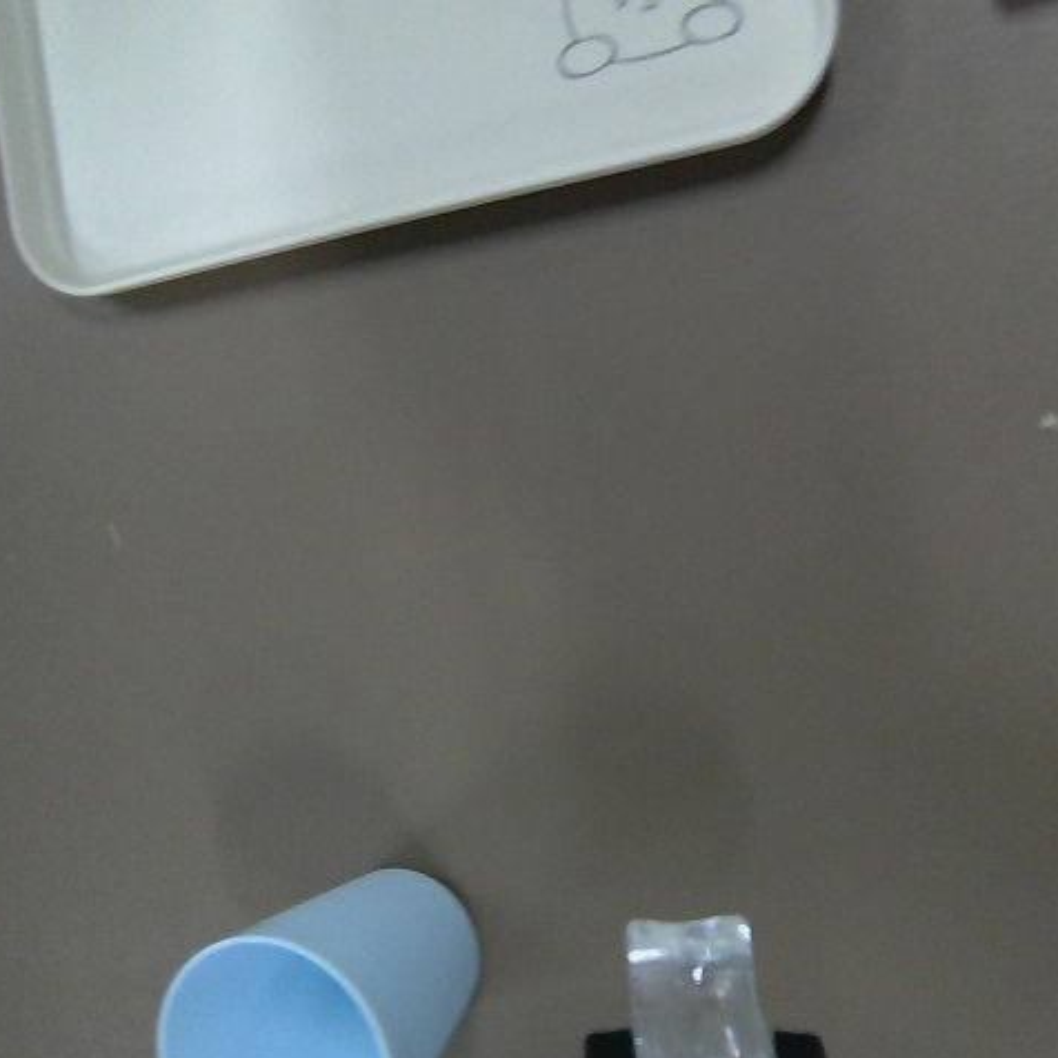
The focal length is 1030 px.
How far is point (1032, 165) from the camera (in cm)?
29.9
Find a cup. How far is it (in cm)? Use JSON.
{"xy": [361, 976], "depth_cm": 28.7}
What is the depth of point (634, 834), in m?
0.341
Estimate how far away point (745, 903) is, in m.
0.331
